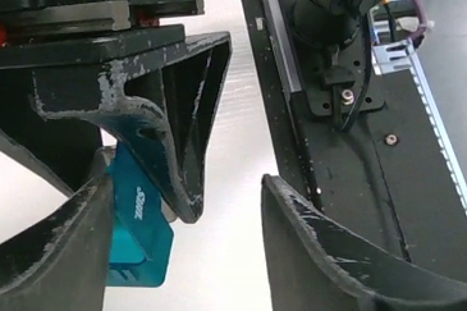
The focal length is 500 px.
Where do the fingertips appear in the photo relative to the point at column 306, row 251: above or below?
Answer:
above
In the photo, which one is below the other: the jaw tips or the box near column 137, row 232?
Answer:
the box near column 137, row 232
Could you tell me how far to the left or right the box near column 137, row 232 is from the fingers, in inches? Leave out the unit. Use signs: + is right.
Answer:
-0.7
